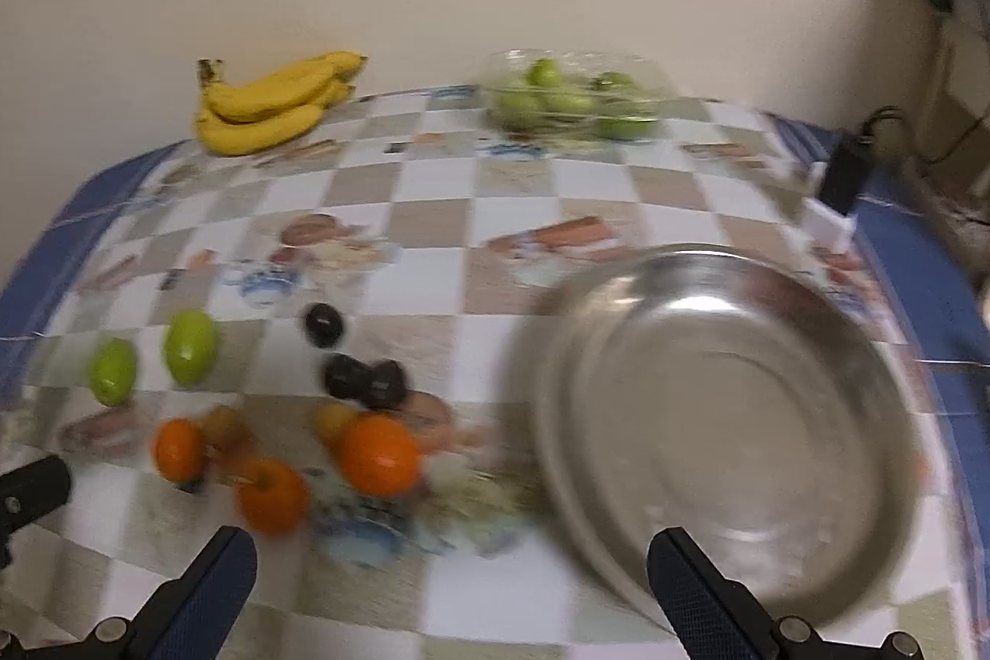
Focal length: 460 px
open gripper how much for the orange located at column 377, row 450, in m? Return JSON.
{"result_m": 0.039}
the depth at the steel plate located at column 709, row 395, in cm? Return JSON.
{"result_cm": 23.4}
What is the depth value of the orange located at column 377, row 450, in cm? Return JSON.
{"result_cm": 20.8}
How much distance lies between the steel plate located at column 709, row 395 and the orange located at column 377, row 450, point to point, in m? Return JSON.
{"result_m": 0.184}
